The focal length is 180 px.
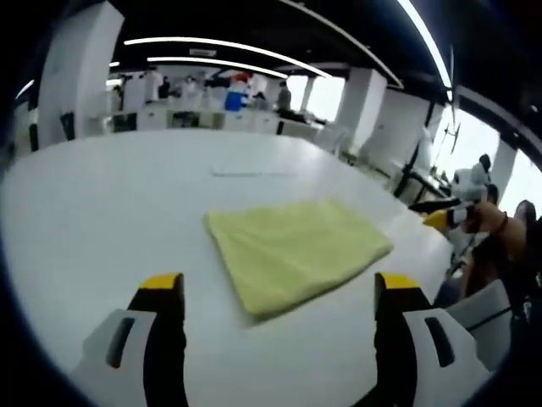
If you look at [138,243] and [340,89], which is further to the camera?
[340,89]

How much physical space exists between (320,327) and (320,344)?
1.02 inches

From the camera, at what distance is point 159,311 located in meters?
0.058

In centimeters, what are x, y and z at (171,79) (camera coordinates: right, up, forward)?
(-363.8, 412.0, 434.2)

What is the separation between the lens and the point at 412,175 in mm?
754

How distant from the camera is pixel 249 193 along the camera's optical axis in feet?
1.451

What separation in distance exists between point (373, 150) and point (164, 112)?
4.830 m

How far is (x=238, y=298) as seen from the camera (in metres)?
0.209

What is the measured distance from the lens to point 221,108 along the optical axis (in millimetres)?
2159

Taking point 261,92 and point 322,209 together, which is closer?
point 322,209

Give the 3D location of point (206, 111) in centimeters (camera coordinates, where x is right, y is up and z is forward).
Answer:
(-89.5, 110.3, 194.2)

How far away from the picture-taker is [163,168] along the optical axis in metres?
0.454

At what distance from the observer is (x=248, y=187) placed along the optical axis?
468 mm

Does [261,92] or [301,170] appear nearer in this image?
[301,170]

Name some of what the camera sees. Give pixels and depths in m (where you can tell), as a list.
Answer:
- folded yellow garment [291,251]: 0.305 m
- white table [102,212]

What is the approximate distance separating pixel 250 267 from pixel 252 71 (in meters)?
6.885

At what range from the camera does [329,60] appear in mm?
3736

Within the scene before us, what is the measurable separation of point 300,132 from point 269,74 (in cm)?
410.1
